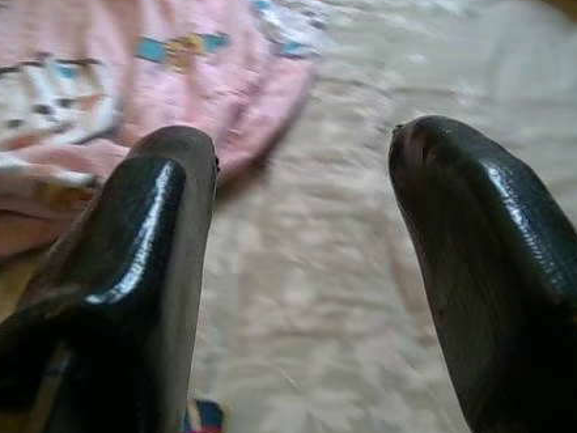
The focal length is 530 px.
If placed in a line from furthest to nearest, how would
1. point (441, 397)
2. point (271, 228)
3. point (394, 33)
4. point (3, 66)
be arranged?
1. point (394, 33)
2. point (3, 66)
3. point (271, 228)
4. point (441, 397)

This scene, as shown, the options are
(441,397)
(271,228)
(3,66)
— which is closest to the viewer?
(441,397)

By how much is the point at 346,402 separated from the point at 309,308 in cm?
8.2

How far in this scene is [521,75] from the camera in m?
0.654

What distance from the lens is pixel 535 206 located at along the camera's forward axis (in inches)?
2.54

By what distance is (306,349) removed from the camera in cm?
40.8

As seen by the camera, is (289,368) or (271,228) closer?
(289,368)

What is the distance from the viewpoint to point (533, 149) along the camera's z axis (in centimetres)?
56.6

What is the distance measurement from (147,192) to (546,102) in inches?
25.78

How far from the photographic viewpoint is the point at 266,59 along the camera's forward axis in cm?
63.7

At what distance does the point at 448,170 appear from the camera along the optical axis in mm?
74

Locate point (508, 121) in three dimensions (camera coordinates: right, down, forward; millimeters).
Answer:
(251, -109, 597)

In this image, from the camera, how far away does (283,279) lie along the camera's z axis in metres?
0.451

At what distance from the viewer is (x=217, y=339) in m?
0.412

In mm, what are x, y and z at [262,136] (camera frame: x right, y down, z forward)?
(-27, -80, 537)

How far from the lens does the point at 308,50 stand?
0.659 m

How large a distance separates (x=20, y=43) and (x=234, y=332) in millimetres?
464

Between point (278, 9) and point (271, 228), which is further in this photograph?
point (278, 9)

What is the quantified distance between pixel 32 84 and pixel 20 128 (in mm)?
77

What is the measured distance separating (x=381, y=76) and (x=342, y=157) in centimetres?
15.9

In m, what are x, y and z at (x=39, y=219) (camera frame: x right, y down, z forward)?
(-0.209, 0.003, 0.448)

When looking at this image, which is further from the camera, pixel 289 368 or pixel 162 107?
pixel 162 107

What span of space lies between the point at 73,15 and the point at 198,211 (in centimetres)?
72.1
